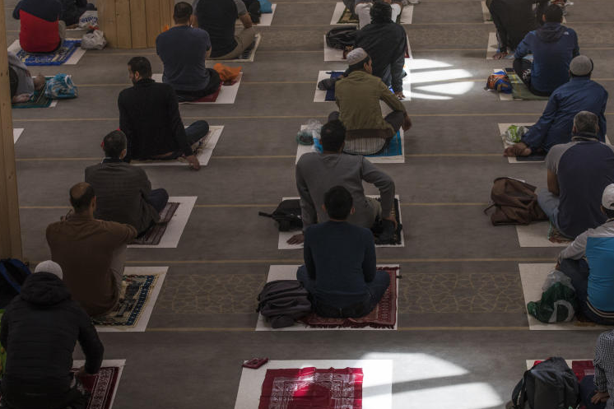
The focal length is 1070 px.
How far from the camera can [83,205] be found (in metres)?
6.89

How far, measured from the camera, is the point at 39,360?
19.1ft

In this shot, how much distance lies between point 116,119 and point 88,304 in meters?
4.11

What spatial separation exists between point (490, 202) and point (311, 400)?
10.4ft

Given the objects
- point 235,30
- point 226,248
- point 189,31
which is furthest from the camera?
point 235,30

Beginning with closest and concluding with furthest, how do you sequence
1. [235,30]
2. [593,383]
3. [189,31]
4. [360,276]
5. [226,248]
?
[593,383], [360,276], [226,248], [189,31], [235,30]

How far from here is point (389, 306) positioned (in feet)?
23.5

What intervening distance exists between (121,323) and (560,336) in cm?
286

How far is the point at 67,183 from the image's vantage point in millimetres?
9413

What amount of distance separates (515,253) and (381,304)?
1.28 meters

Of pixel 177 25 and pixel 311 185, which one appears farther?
pixel 177 25

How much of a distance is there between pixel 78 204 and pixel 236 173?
8.98 feet

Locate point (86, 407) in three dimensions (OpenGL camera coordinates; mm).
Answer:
(-1277, -1179, -6204)

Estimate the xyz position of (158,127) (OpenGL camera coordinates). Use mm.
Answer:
(-1310, 682, -9449)

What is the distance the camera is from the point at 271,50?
1265 centimetres

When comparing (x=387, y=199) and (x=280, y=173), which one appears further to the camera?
(x=280, y=173)

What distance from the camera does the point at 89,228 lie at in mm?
6895

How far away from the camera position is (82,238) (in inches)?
270

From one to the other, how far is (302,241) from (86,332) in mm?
2434

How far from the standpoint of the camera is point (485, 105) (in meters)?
10.8

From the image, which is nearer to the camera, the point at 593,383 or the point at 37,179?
the point at 593,383

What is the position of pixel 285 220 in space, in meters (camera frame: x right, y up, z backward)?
(-0.17, -0.12, -8.33)

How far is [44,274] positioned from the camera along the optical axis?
5.94 metres
